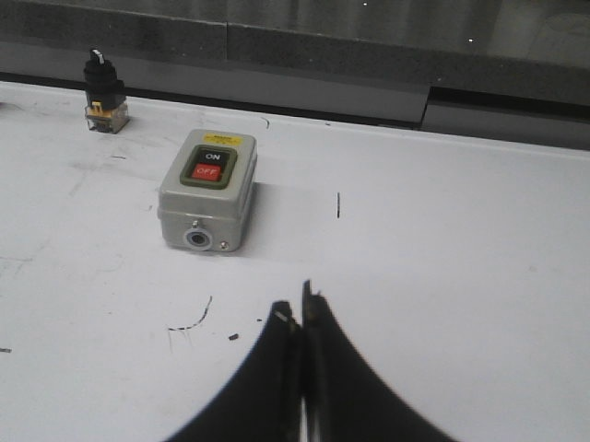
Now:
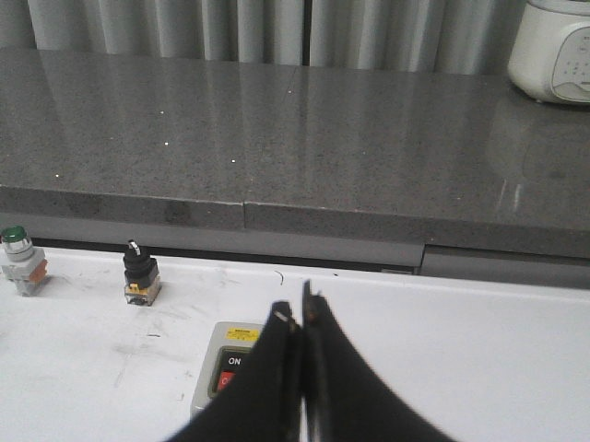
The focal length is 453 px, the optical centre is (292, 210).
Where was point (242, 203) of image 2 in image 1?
[226, 24]
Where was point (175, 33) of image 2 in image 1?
out of view
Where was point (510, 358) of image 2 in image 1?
[517, 198]
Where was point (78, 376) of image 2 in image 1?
[27, 183]
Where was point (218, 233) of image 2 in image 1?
[197, 70]
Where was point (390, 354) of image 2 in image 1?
[387, 188]
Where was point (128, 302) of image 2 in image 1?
[90, 129]
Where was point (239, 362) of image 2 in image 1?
[219, 159]
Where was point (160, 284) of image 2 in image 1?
[128, 118]
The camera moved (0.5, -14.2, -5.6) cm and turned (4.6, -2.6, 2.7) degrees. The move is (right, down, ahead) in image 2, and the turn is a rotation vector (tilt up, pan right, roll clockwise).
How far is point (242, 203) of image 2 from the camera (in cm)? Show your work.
Same point in image 1: (226, 24)
Lens distortion: small
Without the rotation = (226, 24) rotated by (-4.6, 2.6, -2.7) degrees = (241, 69)
Disparity in y = 69 - 203 = -134 px
Pixels from centre = 69 - 210 = -141 px
Depth = (focal length * move down - pixels from centre * move ahead) / disparity = (453 * (-14.2) - (-141) * (-5.6)) / (-134) = (-6432.6 - 789.6) / (-134) = -7222.2 / (-134) = 53.9 cm
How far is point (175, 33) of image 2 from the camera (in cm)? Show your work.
Same point in image 1: out of view, so can't triangulate
Depth ≈ 107.8 cm
